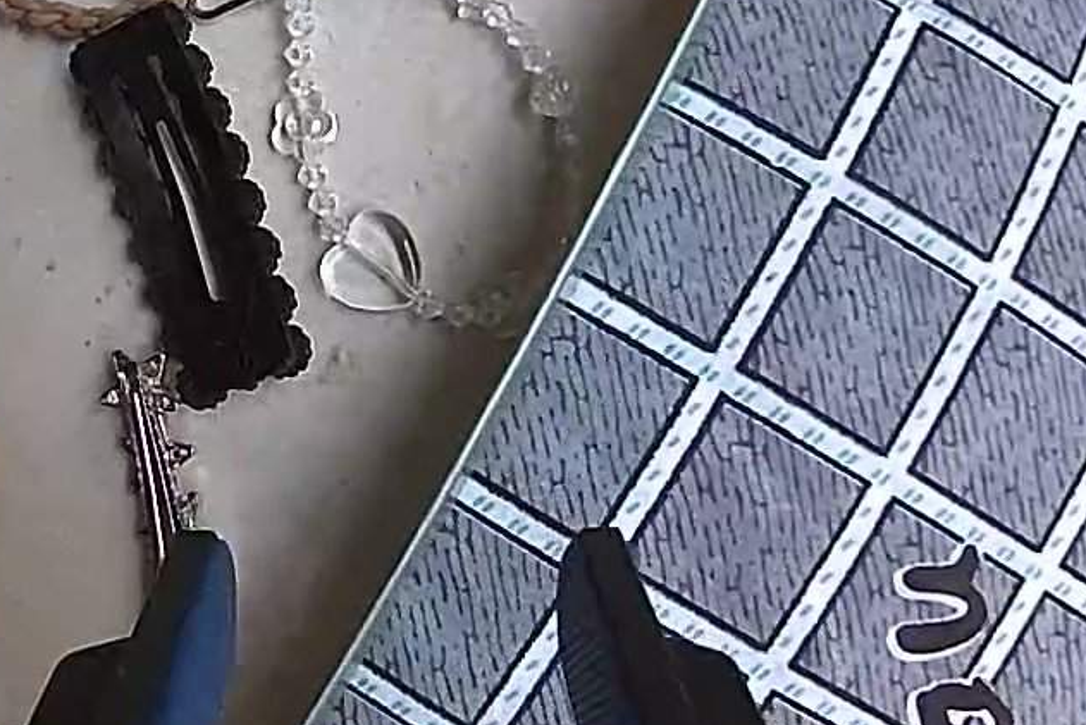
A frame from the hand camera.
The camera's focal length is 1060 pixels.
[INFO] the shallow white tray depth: 0.221 meters
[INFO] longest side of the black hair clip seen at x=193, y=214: 0.079 meters
